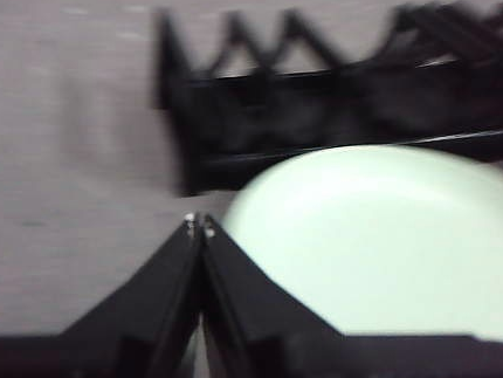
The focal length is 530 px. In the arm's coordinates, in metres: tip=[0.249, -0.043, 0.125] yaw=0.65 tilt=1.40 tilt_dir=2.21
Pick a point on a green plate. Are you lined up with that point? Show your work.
Green plate: at (401, 247)
Spot straight below the gripper: below the image
Error right in the image: about 0.126 m
Error up in the image: about 0.128 m
Image right, in the arm's axes = (cos(yaw), sin(yaw)) = (cos(0.65), sin(0.65)) = (0.796, 0.605)
Image up, in the arm's axes = (-sin(yaw), cos(yaw)) = (-0.605, 0.796)
Move = error right * image right + error up * image up = 0.126 * (0.796, 0.605) + 0.128 * (-0.605, 0.796) = (0.023, 0.178) m
Target = tip + move = (0.249, -0.043) + (0.023, 0.178) = (0.272, 0.135) m
Length of the move = sqrt(0.023^2 + 0.178^2) = 0.179 m
Lined up (within 0.02 m)? 0.179 >= 0.02, so no
